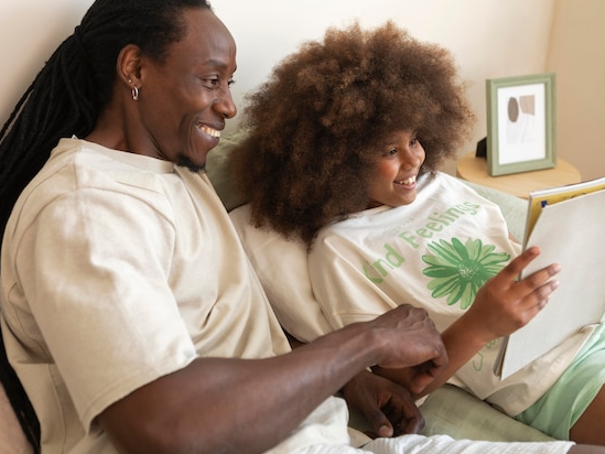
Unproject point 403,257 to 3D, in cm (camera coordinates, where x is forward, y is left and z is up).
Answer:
(137, -21, -6)

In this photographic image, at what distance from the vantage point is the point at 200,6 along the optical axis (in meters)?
1.21

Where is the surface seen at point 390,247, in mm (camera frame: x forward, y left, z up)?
(1382, -187, -43)

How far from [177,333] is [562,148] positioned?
8.09 feet

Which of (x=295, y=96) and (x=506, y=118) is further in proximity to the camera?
(x=506, y=118)

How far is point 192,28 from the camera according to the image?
116 centimetres

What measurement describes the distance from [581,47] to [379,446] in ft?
7.17

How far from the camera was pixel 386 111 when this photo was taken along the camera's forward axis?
51.6 inches

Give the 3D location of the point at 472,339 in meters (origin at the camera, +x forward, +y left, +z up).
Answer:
(1.15, -0.30, -0.20)

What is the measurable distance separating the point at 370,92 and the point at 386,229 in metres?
0.30

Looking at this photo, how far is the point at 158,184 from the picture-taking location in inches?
42.6

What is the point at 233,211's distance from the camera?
4.85 feet

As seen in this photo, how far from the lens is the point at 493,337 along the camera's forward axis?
1.15m

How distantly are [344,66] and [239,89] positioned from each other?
43 centimetres

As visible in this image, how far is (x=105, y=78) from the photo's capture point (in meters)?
1.19

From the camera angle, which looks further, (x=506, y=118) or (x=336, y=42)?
(x=506, y=118)

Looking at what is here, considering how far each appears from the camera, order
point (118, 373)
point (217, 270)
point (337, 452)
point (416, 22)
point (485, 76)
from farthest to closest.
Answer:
point (485, 76)
point (416, 22)
point (217, 270)
point (337, 452)
point (118, 373)

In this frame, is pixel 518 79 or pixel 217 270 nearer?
pixel 217 270

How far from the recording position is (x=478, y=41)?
2399mm

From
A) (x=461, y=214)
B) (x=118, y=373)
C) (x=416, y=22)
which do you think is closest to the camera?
(x=118, y=373)

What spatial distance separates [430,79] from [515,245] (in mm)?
406

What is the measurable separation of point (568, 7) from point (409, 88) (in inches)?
67.9

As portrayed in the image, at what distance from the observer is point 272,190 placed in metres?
1.40
